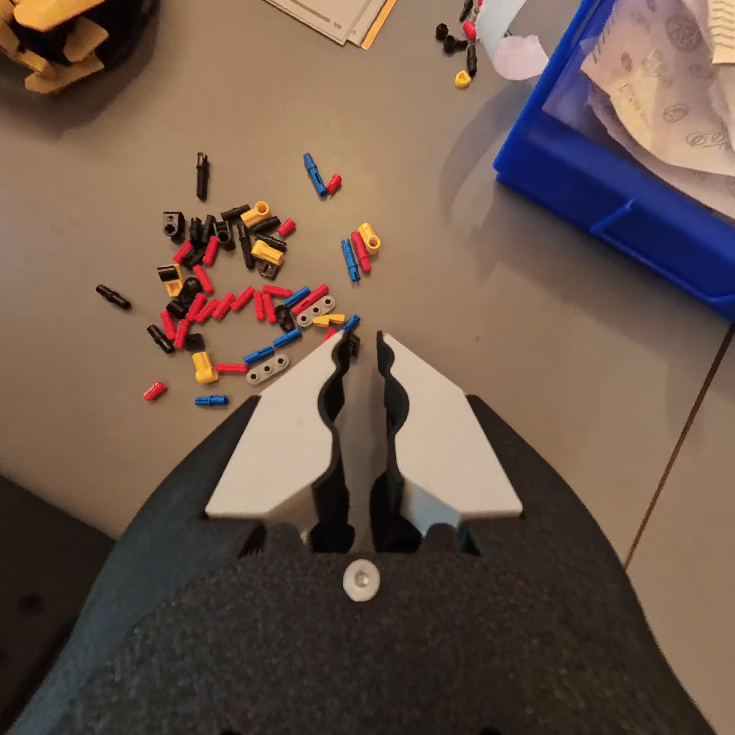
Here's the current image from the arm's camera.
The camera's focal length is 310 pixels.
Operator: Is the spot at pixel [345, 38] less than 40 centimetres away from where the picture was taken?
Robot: yes
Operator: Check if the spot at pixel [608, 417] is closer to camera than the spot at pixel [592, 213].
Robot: no
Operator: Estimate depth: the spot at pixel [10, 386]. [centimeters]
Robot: 15.4
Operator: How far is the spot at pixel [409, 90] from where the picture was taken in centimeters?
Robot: 18.8
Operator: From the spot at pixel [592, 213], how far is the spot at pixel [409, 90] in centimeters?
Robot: 13.1
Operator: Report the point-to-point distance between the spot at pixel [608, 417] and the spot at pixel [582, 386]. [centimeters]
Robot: 2.4
